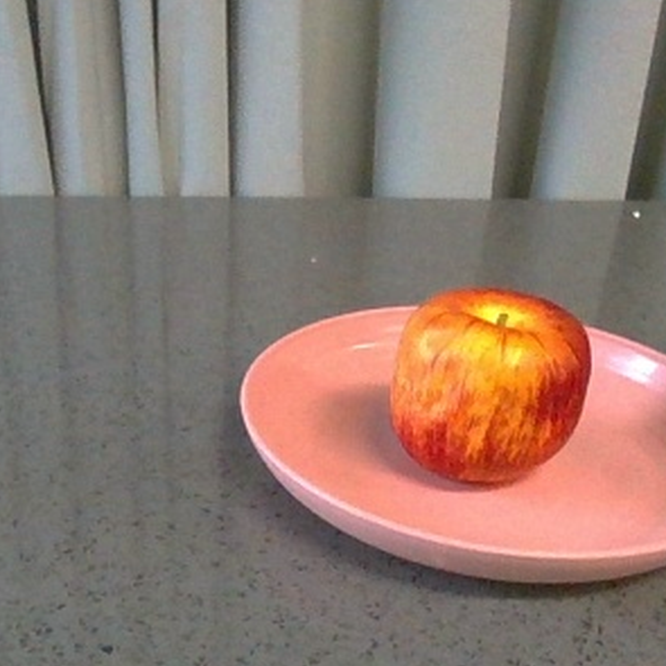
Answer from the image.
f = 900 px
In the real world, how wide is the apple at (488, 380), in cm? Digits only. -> 6.7
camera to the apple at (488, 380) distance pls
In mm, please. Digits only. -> 302
